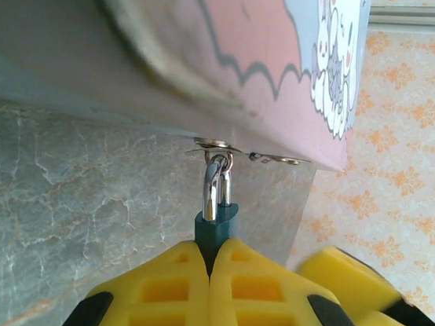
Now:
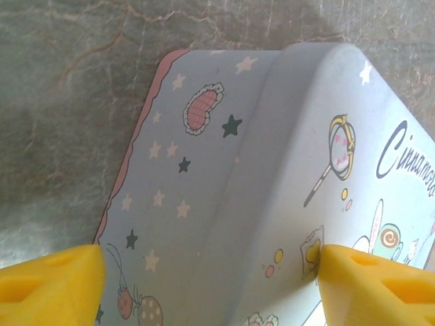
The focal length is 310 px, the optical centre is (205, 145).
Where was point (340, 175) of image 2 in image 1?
moved
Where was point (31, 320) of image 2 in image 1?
on the gripper
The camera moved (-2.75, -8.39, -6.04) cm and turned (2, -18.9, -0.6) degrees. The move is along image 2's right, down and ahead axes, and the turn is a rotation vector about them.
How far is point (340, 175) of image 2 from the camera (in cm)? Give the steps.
Same point in image 1: it moved, so can't triangulate
Depth ≈ 8.6 cm
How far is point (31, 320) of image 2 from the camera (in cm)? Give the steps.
Same point in image 1: it moves with the camera, so can't triangulate
Depth ≈ 5.8 cm
